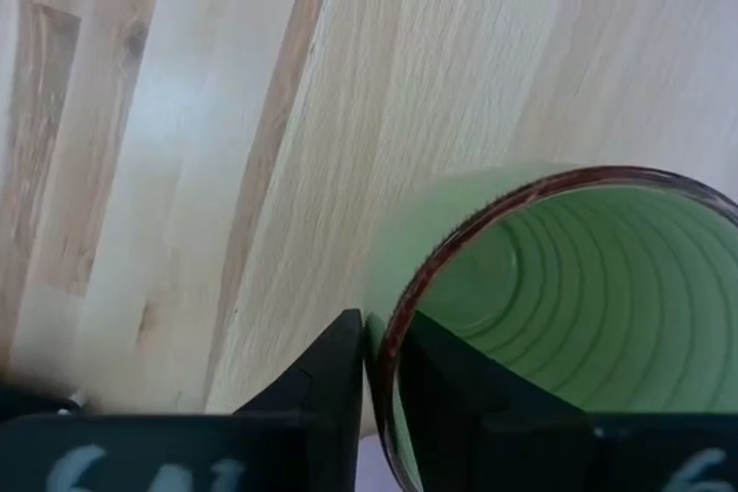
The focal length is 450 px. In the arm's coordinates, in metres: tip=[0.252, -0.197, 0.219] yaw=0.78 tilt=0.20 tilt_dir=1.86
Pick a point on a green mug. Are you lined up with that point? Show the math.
Green mug: at (577, 314)
Where the gripper would land: (324, 230)
Offset right in the image: about 0.071 m
Offset up in the image: about -0.009 m
Image right, in the arm's axes = (cos(yaw), sin(yaw)) = (cos(0.78), sin(0.78)) = (0.711, 0.703)
Image up, in the arm's axes = (-sin(yaw), cos(yaw)) = (-0.703, 0.711)
Move = offset right * image right + offset up * image up = 0.071 * (0.711, 0.703) + (-0.009) * (-0.703, 0.711) = (0.057, 0.044) m
Goal = tip + move = (0.252, -0.197) + (0.057, 0.044) = (0.309, -0.153) m
Length of the move = sqrt(0.057^2 + 0.044^2) = 0.072 m
Lined up (within 0.02 m)? 0.072 >= 0.02, so no
